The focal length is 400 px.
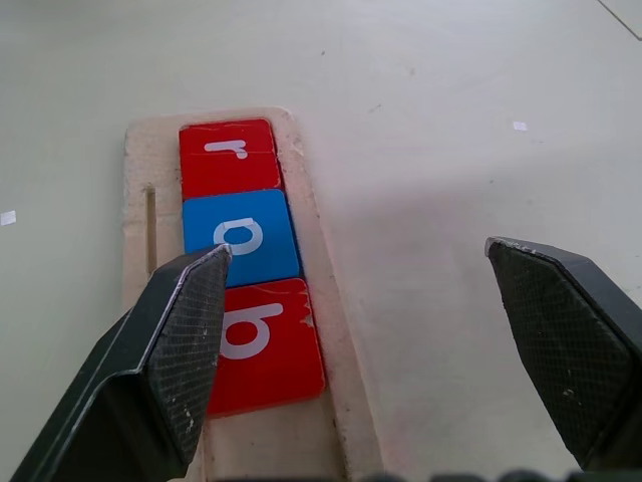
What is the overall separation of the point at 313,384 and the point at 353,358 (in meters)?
0.015

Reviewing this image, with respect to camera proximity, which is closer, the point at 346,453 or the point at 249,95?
the point at 346,453

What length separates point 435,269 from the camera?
12.1cm

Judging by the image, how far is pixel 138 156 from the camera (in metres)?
0.132

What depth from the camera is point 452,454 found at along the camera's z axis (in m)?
0.095

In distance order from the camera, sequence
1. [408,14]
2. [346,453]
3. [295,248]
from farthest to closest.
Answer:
1. [408,14]
2. [295,248]
3. [346,453]

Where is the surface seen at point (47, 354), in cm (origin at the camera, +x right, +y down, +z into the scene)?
(-7.0, 3.0, 10.2)

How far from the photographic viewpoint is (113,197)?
12.8 centimetres

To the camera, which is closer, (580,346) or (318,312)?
(580,346)

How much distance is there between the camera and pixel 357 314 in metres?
0.113

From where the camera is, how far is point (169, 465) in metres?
0.067

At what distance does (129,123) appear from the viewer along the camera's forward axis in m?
0.144

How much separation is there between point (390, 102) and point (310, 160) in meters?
0.044

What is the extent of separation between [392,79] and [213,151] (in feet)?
0.273

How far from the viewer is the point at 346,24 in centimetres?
18.2

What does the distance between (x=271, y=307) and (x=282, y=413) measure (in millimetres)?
26

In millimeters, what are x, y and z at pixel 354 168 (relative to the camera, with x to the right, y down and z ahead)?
(14, -26, 139)

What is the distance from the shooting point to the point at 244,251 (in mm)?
111

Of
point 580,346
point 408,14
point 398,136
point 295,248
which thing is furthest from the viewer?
point 408,14

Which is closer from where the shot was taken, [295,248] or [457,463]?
[457,463]

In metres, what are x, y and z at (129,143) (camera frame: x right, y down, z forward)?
(-0.064, -0.034, 0.135)
